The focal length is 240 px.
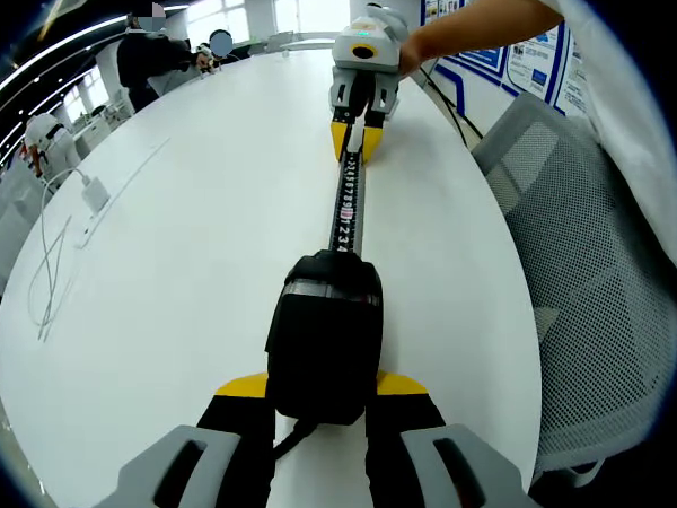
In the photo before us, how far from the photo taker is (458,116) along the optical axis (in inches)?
91.54

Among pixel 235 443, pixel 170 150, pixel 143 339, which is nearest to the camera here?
pixel 235 443

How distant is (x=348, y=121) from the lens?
0.258m

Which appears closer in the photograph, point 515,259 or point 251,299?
point 251,299

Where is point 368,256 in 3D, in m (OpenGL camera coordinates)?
(0.026, -0.002, -0.205)

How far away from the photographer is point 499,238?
224 millimetres

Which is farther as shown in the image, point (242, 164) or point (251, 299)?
point (242, 164)

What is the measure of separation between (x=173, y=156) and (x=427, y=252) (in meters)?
0.432

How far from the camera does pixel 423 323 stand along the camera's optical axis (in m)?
0.171

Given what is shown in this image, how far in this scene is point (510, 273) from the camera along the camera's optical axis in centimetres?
19.9

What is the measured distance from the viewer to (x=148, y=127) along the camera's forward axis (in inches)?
18.80

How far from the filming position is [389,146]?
1.044 ft

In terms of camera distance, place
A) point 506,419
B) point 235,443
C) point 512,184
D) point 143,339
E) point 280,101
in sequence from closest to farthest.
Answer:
point 235,443
point 506,419
point 143,339
point 512,184
point 280,101

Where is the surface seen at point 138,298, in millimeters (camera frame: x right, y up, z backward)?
(-198, -42, -172)

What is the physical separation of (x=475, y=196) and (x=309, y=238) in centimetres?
21.3

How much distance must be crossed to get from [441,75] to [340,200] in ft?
12.033

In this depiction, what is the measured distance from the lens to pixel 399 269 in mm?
199

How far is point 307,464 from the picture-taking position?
107 mm

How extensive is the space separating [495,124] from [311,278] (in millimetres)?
386

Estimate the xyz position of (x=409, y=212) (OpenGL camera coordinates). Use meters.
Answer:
(0.073, 0.043, -0.238)

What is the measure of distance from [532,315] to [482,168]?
25.1 cm

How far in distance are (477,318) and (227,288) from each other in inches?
8.45

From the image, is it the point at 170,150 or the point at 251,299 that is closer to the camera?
the point at 251,299
